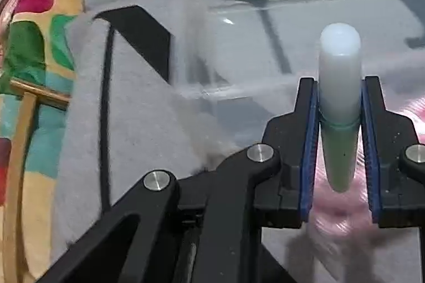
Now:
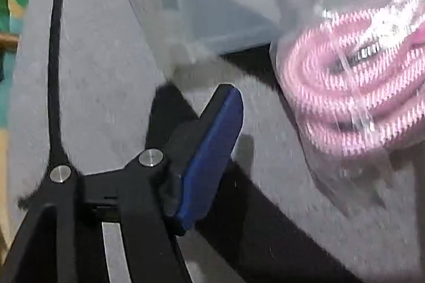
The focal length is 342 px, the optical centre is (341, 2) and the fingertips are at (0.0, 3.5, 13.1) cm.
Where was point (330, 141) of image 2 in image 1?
[325, 224]
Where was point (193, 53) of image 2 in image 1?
[224, 146]
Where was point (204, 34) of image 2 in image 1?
[234, 133]
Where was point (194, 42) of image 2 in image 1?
[226, 139]
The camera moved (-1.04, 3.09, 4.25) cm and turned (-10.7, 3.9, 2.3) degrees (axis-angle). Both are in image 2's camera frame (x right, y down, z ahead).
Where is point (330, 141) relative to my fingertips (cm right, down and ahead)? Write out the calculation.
Same point in image 1: (325, 224)
Lens distortion: large, but it mostly cancels out here
With the camera's turn undone = (325, 224) rotated by (10.7, -3.9, -2.3) degrees = (311, 144)
Parallax in x = 311 - 330 = -19 px
Pixels from centre = 311 - 341 = -30 px
Depth = (focal length * move right - pixels from centre * move ahead) / parallax = (342 * (-1.04) - (-30) * 4.25) / (-19) = (-355.68 - (-127.5)) / (-19) = -228.18 / (-19) = 12.0 cm
Right of the camera ≈ -0.4 cm
Down from the camera ≈ 5.2 cm
From the fingertips = (right, down, depth) - fingertips = (-0.4, 5.2, 12.0) - (0.0, 3.5, 13.1) = (-0.4, 1.7, -1.1) cm
Between the fingers? maybe
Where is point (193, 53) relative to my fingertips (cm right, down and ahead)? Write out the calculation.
Same point in image 1: (224, 146)
Lens distortion: too large to triangulate
Depth by eye ≈ 15.5 cm
Right of the camera ≈ -7.3 cm
Down from the camera ≈ 2.5 cm
From the fingertips = (right, down, depth) - fingertips = (-7.3, 2.5, 15.5) - (0.0, 3.5, 13.1) = (-7.3, -1.0, 2.4) cm
Between the fingers? no
